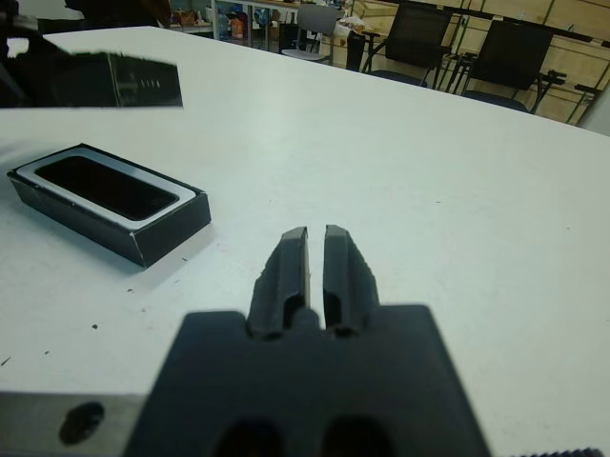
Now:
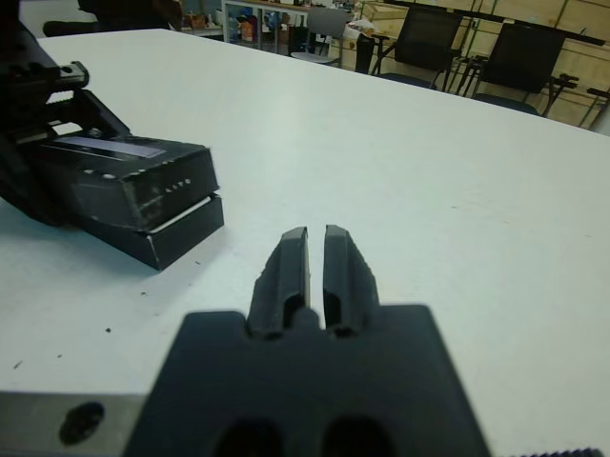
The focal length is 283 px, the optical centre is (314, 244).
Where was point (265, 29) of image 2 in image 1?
[255, 26]
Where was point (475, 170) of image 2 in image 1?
[461, 166]
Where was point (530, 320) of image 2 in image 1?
[512, 310]
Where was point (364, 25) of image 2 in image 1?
[355, 22]
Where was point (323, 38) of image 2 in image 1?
[314, 35]
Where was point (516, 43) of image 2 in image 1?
[505, 40]
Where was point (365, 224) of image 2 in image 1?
[352, 219]
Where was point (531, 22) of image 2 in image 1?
[519, 19]
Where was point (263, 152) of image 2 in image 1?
[251, 149]
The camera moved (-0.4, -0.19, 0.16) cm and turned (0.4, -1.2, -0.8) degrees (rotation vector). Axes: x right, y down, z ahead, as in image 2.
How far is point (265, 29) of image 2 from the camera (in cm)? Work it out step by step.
Match in image 1: (255, 26)
Lens distortion: small
Corrected for the turn = (255, 26) rotated by (-0.4, 1.2, 0.8) degrees = (264, 29)
Shift in x = 264 - 265 = -1 px, too small to triangulate
Depth by eye ~ 415.2 cm
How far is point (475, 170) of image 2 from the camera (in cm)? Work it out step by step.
Match in image 1: (461, 166)
Lens distortion: small
Corrected for the turn = (461, 166) rotated by (-0.4, 1.2, 0.8) degrees = (469, 169)
Shift in x = 469 - 475 = -6 px, too small to triangulate
Depth by eye ~ 27.8 cm
